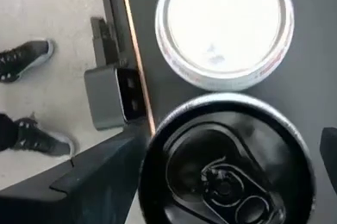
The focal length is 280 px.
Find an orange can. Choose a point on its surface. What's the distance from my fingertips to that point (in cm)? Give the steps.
Where the fingertips would meet: pixel (235, 134), depth ≈ 10.9 cm
Orange can: pixel (224, 20), depth ≈ 12.6 cm
Forward = object depth - fingertip depth = 12.6 - 10.9 = 1.7 cm
Right of the fingertips ≈ -0.3 cm
Down from the fingertips ≈ -4.8 cm
Straight-line distance = sqrt(forward^2 + right^2 + down^2) = sqrt(1.7^2 + (-0.3)^2 + (-4.8)^2) = 5.1 cm
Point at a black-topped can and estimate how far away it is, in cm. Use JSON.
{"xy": [224, 176], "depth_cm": 8.3}
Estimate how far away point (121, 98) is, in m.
0.206
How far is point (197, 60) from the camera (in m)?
0.127
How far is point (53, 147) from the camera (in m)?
1.084
